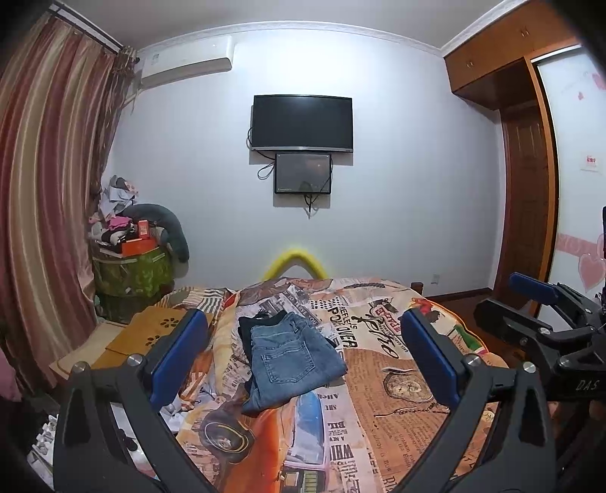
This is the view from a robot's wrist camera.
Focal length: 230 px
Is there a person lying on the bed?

No, there is not.

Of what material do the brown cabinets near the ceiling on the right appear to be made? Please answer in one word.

Wood

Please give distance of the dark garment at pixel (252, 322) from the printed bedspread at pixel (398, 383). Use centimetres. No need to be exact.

47 cm

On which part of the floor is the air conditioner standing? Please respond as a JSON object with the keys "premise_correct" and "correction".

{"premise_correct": false, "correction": "The air conditioner is not standing on the floor; it is mounted high on the wall, near the curtain."}

